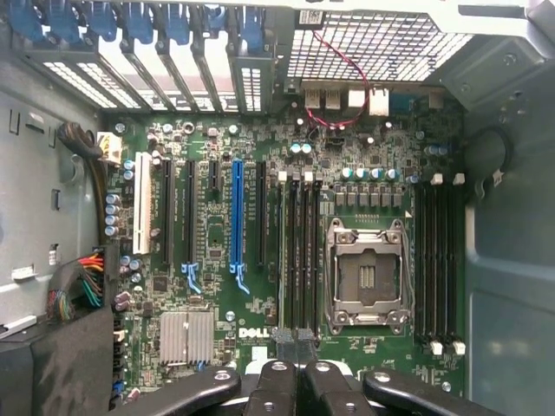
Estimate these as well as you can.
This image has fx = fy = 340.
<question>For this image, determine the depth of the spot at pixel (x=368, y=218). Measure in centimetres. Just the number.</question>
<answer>31.0</answer>
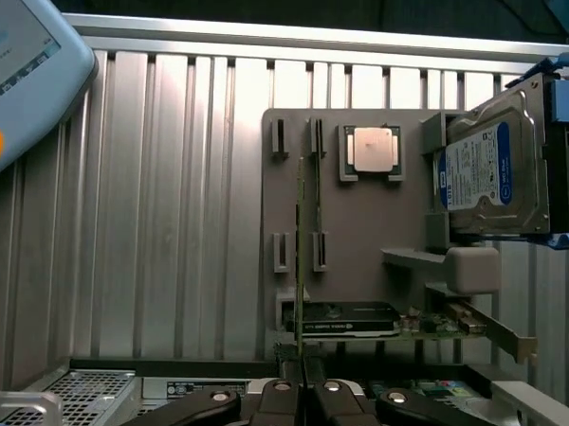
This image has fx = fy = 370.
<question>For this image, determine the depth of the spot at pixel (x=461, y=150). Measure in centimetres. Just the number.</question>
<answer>31.6</answer>
